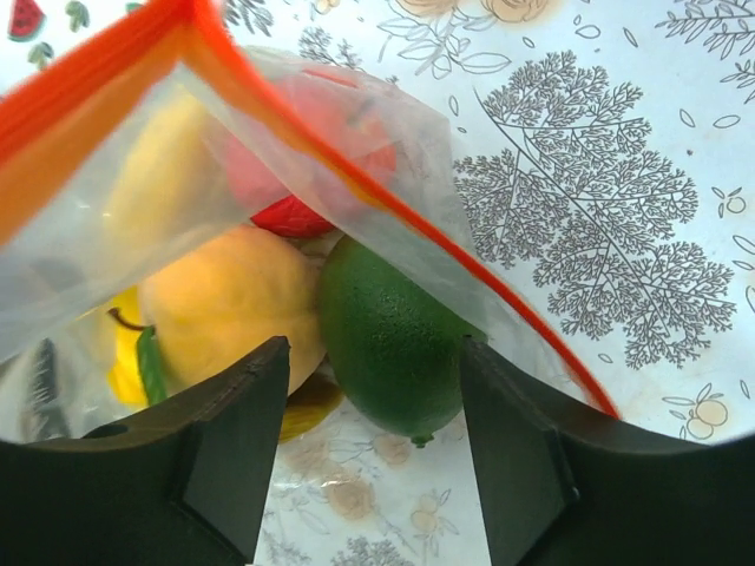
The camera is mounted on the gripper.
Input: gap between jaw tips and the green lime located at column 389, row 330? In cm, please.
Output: approximately 1.7 cm
